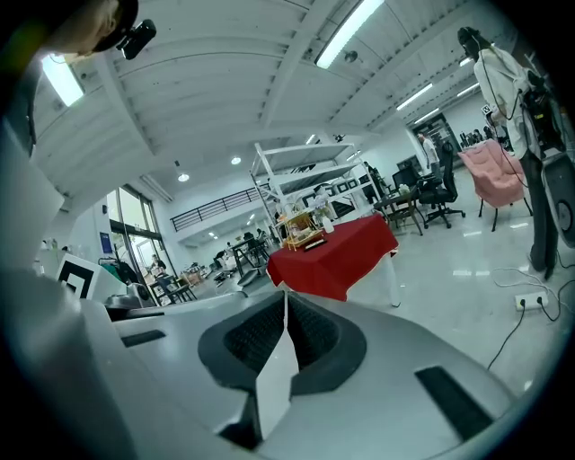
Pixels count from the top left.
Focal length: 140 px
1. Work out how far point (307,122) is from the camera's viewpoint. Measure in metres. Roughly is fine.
2.6 m
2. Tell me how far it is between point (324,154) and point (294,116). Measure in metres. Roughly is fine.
1.0 m
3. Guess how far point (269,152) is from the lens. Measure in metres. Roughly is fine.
1.5 m
